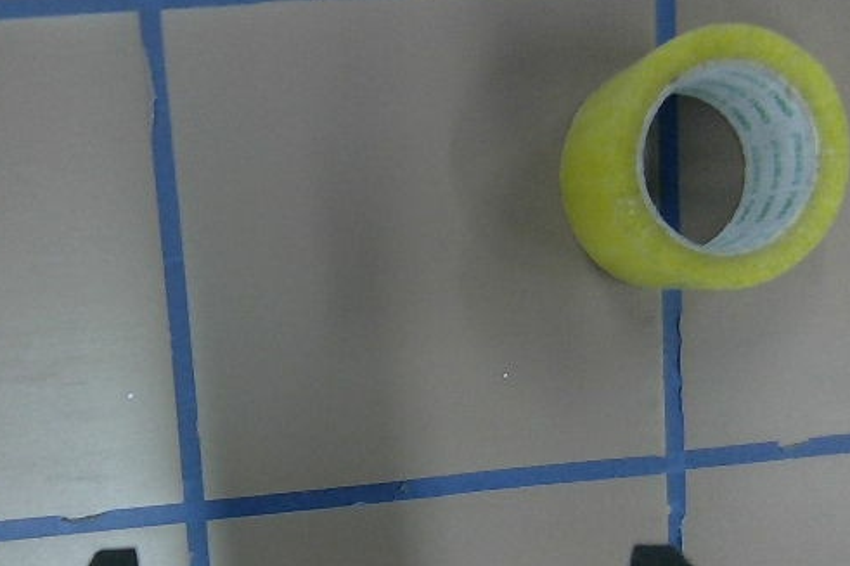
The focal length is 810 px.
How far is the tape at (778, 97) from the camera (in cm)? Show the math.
Actual size ≈ 10.9 cm
Edges: (705, 26), (705, 288)
Size in pixels = 288 − 26 = 262 px
Distance = focal length × actual size ÷ size in pixels = 810 × 10.9 ÷ 262 = 33.7 cm
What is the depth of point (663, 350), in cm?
40.0
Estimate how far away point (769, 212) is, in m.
0.366
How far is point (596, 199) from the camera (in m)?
0.353
